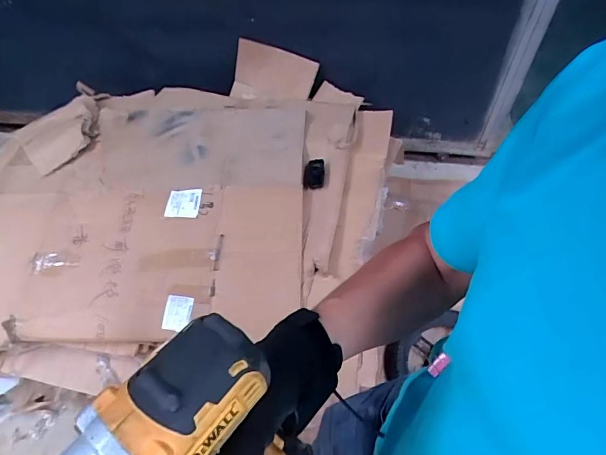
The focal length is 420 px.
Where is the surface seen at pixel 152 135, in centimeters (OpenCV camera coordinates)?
(-53.0, -32.5, 146.5)

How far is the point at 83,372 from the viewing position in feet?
3.829

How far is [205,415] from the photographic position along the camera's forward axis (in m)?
0.207

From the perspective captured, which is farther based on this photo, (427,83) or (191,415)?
(427,83)

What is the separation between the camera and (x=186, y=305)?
110.4cm

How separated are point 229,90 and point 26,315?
1180 millimetres

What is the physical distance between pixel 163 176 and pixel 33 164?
0.491m

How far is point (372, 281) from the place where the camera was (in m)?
0.392

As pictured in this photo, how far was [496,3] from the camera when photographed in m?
1.379

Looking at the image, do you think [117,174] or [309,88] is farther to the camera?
[309,88]

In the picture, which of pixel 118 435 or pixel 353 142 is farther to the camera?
pixel 353 142

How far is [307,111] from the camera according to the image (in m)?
1.548

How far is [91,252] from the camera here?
47.22 inches

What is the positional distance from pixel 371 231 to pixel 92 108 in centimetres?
116.5

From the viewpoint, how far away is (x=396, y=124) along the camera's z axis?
166.2cm

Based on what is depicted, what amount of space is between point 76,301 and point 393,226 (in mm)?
1118

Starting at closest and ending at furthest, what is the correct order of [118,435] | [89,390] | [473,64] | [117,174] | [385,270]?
[118,435] < [385,270] < [89,390] < [117,174] < [473,64]

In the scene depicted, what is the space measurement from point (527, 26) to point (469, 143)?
562 millimetres

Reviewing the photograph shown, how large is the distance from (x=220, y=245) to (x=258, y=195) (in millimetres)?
224

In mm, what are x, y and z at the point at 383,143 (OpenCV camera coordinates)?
(285, -298, 1481)

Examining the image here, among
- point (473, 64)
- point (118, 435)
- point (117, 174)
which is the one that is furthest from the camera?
point (473, 64)

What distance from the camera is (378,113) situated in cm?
152.7

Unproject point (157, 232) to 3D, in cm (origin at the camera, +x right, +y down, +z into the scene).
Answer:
(-42.3, 1.3, 121.4)
